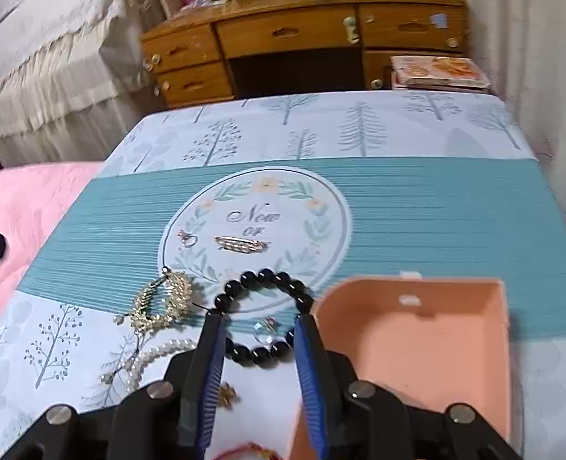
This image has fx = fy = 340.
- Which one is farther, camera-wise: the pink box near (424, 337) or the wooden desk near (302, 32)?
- The wooden desk is farther.
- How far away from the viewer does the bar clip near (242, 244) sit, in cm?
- 33.6 cm, roughly.
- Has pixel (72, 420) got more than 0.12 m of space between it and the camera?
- Nope
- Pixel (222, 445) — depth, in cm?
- Estimated at 20.5 cm.
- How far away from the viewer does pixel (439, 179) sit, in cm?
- Its depth is about 34.4 cm.
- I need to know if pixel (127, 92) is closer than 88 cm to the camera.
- Nope
